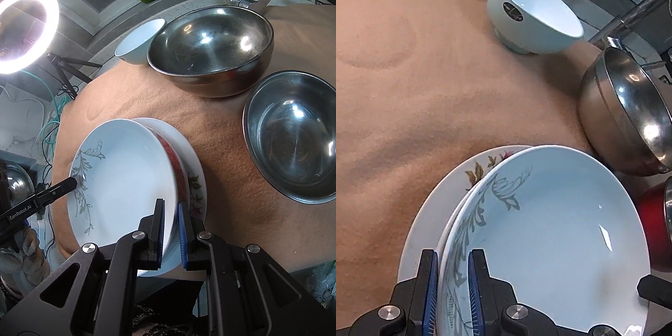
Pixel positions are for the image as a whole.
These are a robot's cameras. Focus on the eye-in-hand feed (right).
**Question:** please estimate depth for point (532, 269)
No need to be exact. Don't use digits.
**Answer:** Sixteen centimetres

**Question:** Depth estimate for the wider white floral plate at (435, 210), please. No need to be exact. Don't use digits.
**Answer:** Fifteen centimetres

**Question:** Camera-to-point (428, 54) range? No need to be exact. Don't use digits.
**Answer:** Twenty-two centimetres

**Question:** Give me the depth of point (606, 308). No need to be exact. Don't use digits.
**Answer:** Eighteen centimetres

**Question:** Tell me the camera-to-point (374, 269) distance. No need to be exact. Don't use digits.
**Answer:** Fourteen centimetres

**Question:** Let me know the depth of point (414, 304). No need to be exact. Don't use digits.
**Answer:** Eight centimetres

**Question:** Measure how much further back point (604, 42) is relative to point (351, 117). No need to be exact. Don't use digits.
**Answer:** Twenty-five centimetres

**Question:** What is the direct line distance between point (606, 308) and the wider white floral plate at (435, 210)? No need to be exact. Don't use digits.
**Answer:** Fourteen centimetres

